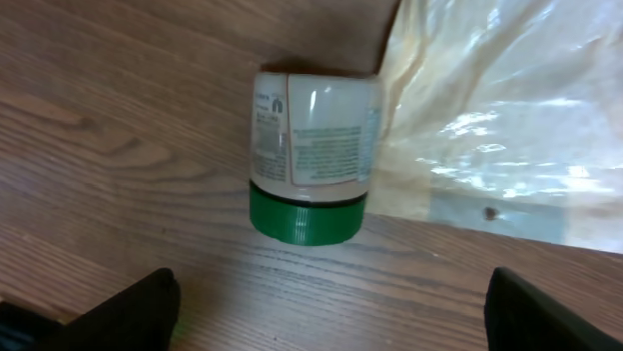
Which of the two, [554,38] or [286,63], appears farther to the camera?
[286,63]

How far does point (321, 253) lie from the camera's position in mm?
233

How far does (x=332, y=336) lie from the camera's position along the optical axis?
0.832ft

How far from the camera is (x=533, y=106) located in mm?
166

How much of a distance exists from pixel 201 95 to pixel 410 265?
0.599ft

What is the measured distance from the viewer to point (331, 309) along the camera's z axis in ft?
0.808

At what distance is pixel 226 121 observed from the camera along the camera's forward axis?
0.703 feet

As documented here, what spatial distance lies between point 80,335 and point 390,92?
0.173 m

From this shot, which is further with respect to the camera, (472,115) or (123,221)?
(123,221)

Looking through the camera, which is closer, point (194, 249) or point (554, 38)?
point (554, 38)

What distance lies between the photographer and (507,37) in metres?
0.159

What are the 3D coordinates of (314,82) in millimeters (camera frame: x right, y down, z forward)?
(1, -38, 133)

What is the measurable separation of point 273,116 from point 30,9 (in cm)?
20.0

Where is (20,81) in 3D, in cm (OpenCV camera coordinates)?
(-20.7, -6.7, 22.9)

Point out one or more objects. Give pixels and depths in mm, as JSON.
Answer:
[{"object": "jar", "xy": [311, 153], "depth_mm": 143}]

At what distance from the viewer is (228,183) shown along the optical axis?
22.8cm

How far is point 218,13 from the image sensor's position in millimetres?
195
